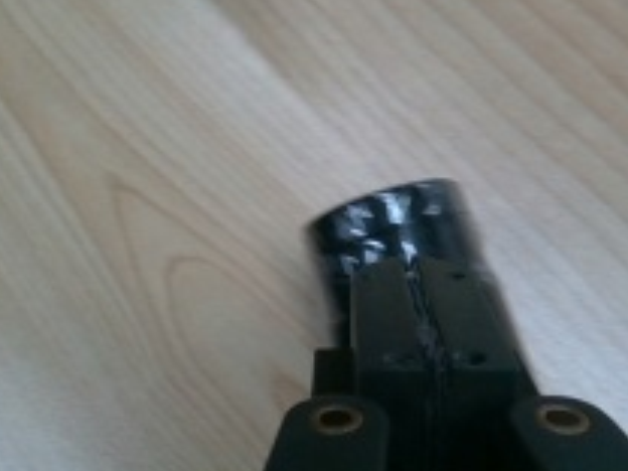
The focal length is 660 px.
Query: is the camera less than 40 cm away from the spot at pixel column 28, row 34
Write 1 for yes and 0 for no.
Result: 1
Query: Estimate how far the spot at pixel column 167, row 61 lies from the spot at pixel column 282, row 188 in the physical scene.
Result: About 5.4 cm
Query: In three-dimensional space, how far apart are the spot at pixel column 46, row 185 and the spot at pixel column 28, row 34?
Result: About 5.1 cm
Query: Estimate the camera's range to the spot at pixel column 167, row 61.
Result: About 19.7 cm
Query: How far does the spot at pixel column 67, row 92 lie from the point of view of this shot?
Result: About 19.9 cm
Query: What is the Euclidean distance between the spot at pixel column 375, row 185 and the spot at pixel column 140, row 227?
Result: About 6.5 cm
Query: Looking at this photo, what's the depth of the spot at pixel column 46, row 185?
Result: About 19.0 cm
